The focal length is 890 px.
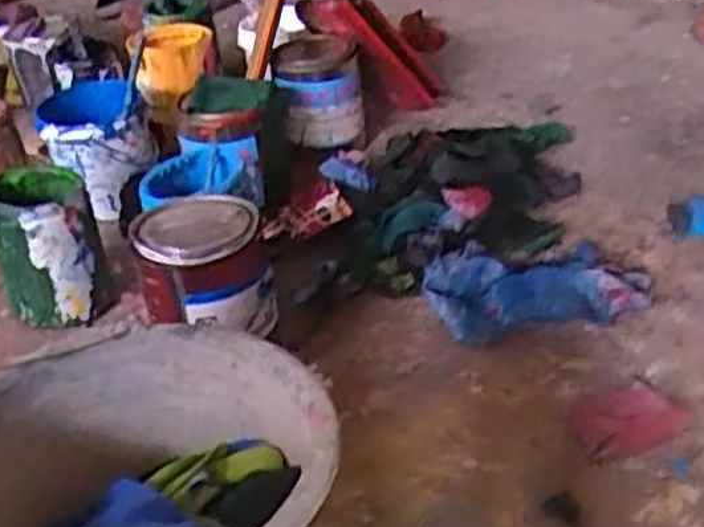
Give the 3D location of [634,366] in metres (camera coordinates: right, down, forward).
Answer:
(0.229, 0.083, 0.719)

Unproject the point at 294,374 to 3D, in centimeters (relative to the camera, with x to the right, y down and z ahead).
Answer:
(-3.5, 6.8, 55.1)

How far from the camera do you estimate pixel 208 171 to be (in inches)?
34.24

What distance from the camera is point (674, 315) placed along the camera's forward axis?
781 millimetres

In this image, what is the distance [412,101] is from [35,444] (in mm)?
775

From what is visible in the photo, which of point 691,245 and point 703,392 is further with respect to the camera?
point 691,245

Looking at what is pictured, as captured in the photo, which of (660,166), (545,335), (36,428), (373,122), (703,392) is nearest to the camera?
(36,428)

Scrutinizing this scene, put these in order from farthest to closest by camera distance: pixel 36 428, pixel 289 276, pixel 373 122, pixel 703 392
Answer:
pixel 373 122 > pixel 289 276 > pixel 703 392 > pixel 36 428

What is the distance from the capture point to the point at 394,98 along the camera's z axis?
46.29 inches

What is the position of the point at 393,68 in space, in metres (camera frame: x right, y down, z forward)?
(0.052, -0.248, 1.144)

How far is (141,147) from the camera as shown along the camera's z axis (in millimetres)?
1049

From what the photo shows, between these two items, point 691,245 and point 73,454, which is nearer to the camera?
point 73,454

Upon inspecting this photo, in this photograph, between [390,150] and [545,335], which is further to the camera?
[390,150]

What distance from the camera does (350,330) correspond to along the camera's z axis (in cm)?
82.0

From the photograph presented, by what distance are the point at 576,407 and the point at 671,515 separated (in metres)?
0.116

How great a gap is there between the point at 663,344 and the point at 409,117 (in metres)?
0.541

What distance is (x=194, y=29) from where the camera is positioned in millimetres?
1194

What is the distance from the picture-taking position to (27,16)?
1.320 m

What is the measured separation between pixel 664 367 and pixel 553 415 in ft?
0.339

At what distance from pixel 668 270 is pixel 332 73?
45.8cm

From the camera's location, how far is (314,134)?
1.094m

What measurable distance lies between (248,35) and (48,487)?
0.729m

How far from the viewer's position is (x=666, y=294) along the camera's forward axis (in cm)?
79.9
